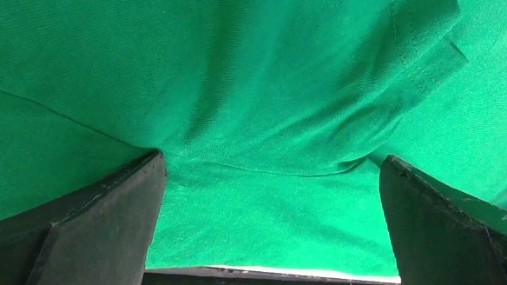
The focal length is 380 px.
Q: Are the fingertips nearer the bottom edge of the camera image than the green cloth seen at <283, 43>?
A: Yes.
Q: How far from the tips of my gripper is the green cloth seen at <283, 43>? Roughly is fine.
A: 5 centimeters.
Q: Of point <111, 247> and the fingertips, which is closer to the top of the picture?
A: The fingertips.
